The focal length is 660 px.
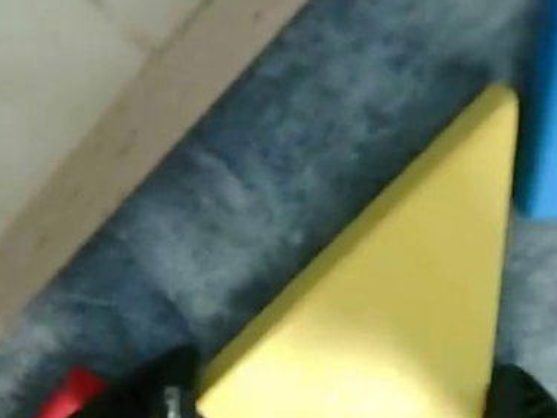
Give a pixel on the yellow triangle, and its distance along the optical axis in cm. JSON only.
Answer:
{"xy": [390, 336], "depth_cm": 10.3}

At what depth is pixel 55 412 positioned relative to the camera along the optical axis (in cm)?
10.4

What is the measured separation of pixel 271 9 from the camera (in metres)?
0.088

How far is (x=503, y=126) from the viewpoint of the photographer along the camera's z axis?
0.303 ft

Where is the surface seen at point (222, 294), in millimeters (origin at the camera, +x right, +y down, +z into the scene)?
(-9, 14, 111)

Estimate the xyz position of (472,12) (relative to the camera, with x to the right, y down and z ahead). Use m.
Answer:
(0.027, -0.027, 0.097)

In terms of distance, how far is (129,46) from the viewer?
9.5 centimetres

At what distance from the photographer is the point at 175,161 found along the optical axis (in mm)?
102

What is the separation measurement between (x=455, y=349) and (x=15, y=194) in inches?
2.86

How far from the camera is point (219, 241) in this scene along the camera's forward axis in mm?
107

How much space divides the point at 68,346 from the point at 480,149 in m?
0.074

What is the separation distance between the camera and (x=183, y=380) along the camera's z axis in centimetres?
10.6

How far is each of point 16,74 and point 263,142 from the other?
0.037m

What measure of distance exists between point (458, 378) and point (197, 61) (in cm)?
6.3

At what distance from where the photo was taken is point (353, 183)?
0.105 metres
